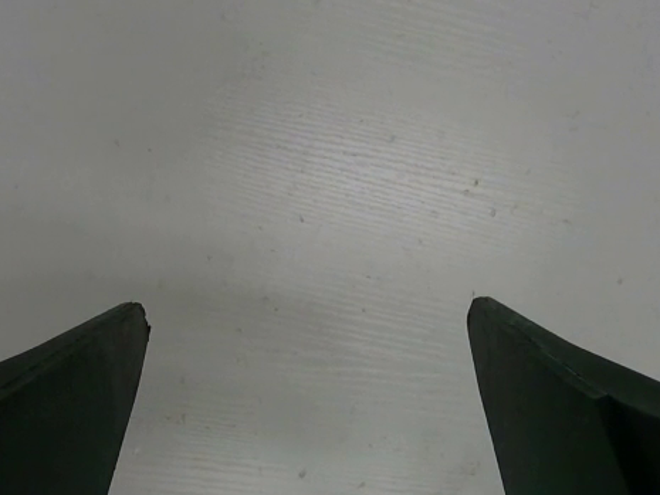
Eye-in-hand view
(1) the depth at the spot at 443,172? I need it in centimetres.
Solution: 29.2 cm.
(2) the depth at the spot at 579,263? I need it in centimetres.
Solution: 30.8 cm.
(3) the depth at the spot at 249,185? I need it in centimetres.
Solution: 27.6 cm.
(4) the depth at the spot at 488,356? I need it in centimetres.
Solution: 13.2 cm.
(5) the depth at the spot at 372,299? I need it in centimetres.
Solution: 29.0 cm.
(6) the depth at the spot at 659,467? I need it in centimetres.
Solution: 6.5 cm.
